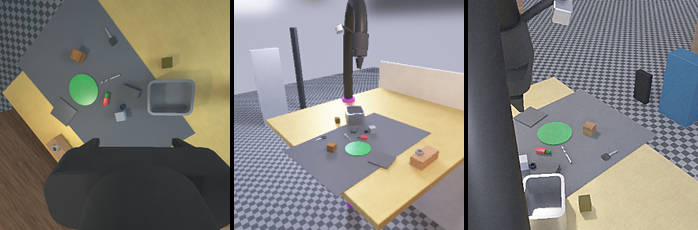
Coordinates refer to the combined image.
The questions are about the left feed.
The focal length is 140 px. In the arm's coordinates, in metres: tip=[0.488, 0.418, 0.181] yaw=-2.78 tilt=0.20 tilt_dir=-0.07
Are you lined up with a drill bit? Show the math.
Drill bit: pixel (110, 78)
Going straight down, the gripper lands at: (146, 100)
Error right in the image ≈ -0.110 m
Error up in the image ≈ 0.068 m
Image right, in the arm's axes = (cos(yaw), sin(yaw)) = (cos(-2.78), sin(-2.78)) = (-0.935, -0.354)
Image up, in the arm's axes = (-sin(yaw), cos(yaw)) = (0.354, -0.935)
Move = error right * image right + error up * image up = -0.110 * (-0.935, -0.354) + 0.068 * (0.354, -0.935) = (0.127, -0.025) m
Target = tip + move = (0.488, 0.418) + (0.127, -0.025) = (0.615, 0.393) m
Distance to move = sqrt(0.127^2 + (-0.025)^2) = 0.129 m
Lined up (within 0.02 m)? 0.129 >= 0.02, so no
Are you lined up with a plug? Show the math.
Plug: pixel (106, 99)
Going straight down, the gripper lands at: (146, 100)
Error right in the image ≈ -0.127 m
Error up in the image ≈ 0.002 m
Image right, in the arm's axes = (cos(yaw), sin(yaw)) = (cos(-2.78), sin(-2.78)) = (-0.935, -0.354)
Image up, in the arm's axes = (-sin(yaw), cos(yaw)) = (0.354, -0.935)
Move = error right * image right + error up * image up = -0.127 * (-0.935, -0.354) + 0.002 * (0.354, -0.935) = (0.119, 0.043) m
Target = tip + move = (0.488, 0.418) + (0.119, 0.043) = (0.607, 0.461) m
Distance to move = sqrt(0.119^2 + 0.043^2) = 0.127 m
Lined up (within 0.02 m)? 0.127 >= 0.02, so no
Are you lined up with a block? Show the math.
Block: pixel (120, 115)
Going straight down, the gripper lands at: (146, 100)
Error right in the image ≈ -0.077 m
Error up in the image ≈ -0.045 m
Image right, in the arm's axes = (cos(yaw), sin(yaw)) = (cos(-2.78), sin(-2.78)) = (-0.935, -0.354)
Image up, in the arm's axes = (-sin(yaw), cos(yaw)) = (0.354, -0.935)
Move = error right * image right + error up * image up = -0.077 * (-0.935, -0.354) + (-0.045) * (0.354, -0.935) = (0.056, 0.069) m
Target = tip + move = (0.488, 0.418) + (0.056, 0.069) = (0.544, 0.487) m
Distance to move = sqrt(0.056^2 + 0.069^2) = 0.089 m
Lined up (within 0.02 m)? 0.089 >= 0.02, so no
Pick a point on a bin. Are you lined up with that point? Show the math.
Bin: pixel (170, 97)
Going straight down, the gripper lands at: (146, 100)
Error right in the image ≈ 0.072 m
Error up in the image ≈ 0.012 m
Image right, in the arm's axes = (cos(yaw), sin(yaw)) = (cos(-2.78), sin(-2.78)) = (-0.935, -0.354)
Image up, in the arm's axes = (-sin(yaw), cos(yaw)) = (0.354, -0.935)
Move = error right * image right + error up * image up = 0.072 * (-0.935, -0.354) + 0.012 * (0.354, -0.935) = (-0.063, -0.037) m
Target = tip + move = (0.488, 0.418) + (-0.063, -0.037) = (0.425, 0.381) m
Distance to move = sqrt((-0.063)^2 + (-0.037)^2) = 0.073 m
Lined up (within 0.02 m)? 0.073 >= 0.02, so no
